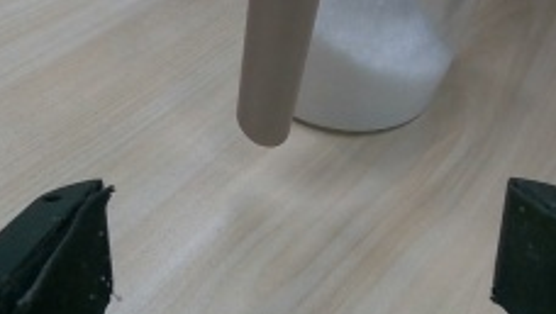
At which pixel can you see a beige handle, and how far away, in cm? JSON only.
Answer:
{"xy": [284, 13], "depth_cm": 12.9}

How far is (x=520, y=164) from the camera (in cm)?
19.5

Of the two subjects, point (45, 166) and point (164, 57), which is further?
point (164, 57)

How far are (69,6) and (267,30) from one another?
0.430 ft

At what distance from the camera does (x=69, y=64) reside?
0.203 metres

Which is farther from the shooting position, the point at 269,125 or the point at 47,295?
the point at 269,125

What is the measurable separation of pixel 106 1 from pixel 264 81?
0.400 feet

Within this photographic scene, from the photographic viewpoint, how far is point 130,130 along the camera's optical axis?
0.186 metres

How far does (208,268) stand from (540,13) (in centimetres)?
21.0

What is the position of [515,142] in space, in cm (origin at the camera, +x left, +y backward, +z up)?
(-9.0, -20.2, 0.5)

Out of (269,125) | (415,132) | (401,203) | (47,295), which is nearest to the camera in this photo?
(47,295)

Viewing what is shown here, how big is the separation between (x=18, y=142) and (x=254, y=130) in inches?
3.33

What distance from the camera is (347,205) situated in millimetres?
176

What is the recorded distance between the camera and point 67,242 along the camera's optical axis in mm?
78

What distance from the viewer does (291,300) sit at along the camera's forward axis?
0.152 m

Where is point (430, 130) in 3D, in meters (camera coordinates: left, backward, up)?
(-0.057, -0.202, 0.010)

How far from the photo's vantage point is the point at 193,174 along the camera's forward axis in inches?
6.98

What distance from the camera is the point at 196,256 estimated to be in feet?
0.517
